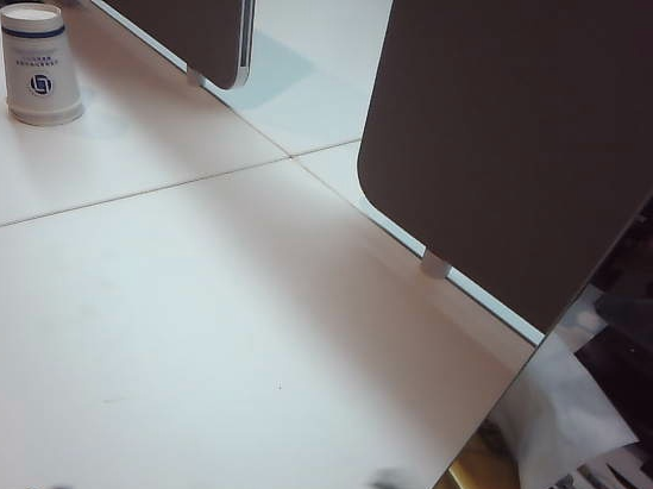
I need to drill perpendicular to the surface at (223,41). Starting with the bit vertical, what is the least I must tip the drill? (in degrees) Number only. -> 89
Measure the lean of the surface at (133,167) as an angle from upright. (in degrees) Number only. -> 90
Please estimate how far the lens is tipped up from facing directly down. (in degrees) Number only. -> 54
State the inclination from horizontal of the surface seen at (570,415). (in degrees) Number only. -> 79
